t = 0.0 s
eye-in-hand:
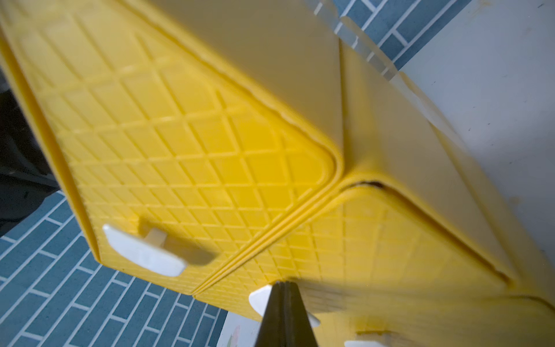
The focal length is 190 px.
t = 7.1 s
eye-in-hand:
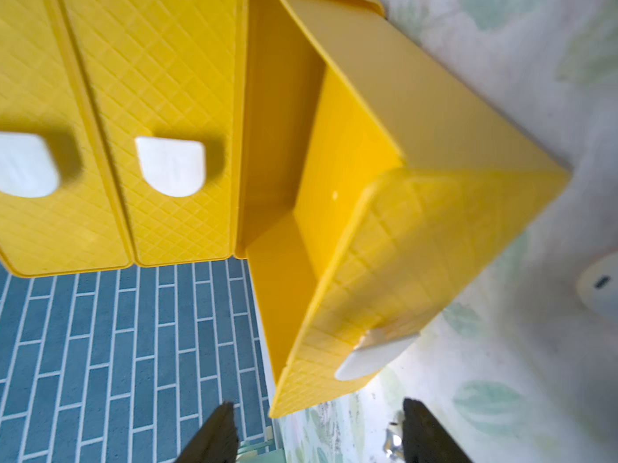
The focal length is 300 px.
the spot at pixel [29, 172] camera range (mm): 156
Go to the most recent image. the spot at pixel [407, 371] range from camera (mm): 159
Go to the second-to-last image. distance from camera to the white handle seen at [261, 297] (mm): 105
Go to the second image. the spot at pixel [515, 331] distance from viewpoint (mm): 103
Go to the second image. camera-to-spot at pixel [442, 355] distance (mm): 136
